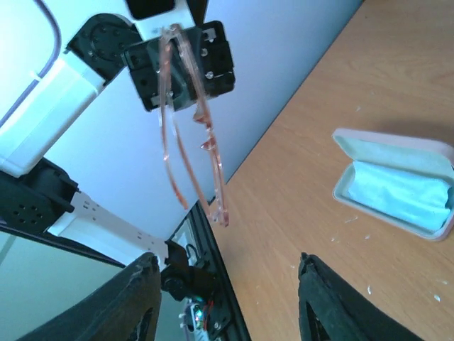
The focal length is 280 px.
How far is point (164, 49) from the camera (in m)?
0.22
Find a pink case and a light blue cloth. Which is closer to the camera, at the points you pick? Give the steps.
Pink case: at (429, 158), depth ≈ 29.5 cm
Light blue cloth: at (408, 197), depth ≈ 35.0 cm
Depths: 29.5 < 35.0
Closer to the camera: pink case
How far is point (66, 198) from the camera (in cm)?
41.0
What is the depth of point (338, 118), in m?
0.54
